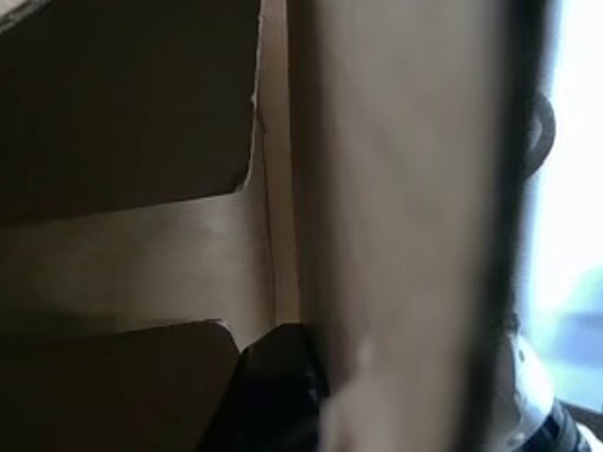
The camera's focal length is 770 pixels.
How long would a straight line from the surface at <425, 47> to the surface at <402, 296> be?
19mm
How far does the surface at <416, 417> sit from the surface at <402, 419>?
2mm
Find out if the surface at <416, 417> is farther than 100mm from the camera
no
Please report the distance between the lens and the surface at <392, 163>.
63mm
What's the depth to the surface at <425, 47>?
59mm
